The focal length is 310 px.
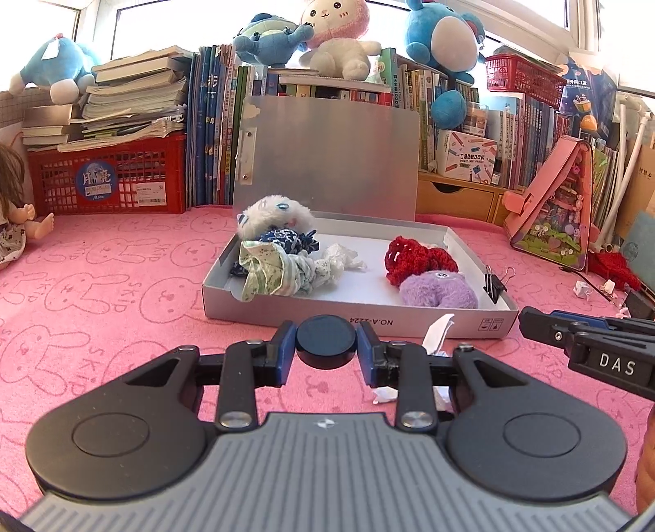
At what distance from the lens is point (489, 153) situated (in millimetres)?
547

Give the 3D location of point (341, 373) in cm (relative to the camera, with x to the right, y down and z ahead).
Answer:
(1.1, 8.9, 22.3)

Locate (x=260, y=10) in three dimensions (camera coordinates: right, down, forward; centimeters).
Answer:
(-16.1, -59.1, 54.3)

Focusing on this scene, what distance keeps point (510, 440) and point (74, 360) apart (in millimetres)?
285

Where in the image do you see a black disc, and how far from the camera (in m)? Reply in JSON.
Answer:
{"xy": [326, 342], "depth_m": 0.126}

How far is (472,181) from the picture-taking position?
22.49 inches

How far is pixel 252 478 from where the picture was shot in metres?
0.04

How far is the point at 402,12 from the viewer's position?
55.9cm

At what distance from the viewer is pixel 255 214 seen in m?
0.33

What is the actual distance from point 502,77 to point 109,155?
850 mm

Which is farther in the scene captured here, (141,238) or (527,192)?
(527,192)

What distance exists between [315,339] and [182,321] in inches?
7.05

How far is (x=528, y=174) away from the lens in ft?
2.00

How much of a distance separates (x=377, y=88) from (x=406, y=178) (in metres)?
0.18

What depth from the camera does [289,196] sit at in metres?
0.51

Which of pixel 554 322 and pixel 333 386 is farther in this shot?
pixel 333 386

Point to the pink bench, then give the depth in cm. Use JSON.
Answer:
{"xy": [102, 295], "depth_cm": 26.0}

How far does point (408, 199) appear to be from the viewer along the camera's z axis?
1.716 ft

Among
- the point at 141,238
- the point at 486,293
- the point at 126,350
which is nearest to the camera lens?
the point at 126,350
